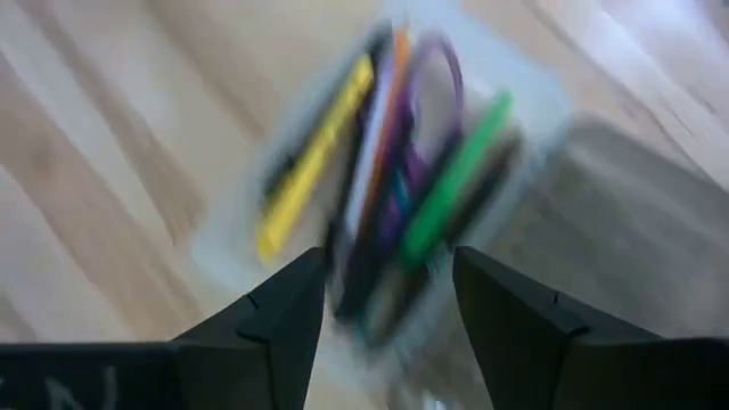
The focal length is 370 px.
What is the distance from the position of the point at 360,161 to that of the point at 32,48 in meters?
0.240

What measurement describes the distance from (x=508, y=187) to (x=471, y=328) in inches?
6.90

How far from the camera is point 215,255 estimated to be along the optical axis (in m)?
0.238

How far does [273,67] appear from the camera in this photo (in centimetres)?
25.8

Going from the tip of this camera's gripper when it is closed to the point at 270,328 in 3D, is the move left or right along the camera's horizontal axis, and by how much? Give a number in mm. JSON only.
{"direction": "left", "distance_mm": 25}

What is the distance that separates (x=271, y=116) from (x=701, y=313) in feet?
1.034

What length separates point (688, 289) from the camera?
0.801 ft

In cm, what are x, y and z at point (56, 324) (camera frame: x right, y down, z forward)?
(-19.1, 7.5, 22.9)

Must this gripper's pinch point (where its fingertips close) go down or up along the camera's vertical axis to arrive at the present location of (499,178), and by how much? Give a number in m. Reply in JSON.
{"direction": "up", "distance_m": 0.036}

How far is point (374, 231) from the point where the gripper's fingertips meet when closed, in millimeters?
128

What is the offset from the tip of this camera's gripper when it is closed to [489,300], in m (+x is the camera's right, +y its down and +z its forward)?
(0.018, 0.003, -0.025)

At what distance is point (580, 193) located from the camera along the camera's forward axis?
0.825ft

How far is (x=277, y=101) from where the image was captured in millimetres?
255

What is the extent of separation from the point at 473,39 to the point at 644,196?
16.2cm

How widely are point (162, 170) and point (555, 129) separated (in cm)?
27.0

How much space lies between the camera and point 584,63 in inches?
10.51

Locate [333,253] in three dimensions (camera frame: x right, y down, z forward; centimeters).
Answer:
(-1.9, 3.1, 23.8)

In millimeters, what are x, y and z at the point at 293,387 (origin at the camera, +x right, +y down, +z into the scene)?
(-13, 35, 71)

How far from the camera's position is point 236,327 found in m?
0.060

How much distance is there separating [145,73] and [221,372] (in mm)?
275

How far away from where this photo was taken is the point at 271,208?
0.240 m

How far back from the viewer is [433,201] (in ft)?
0.793
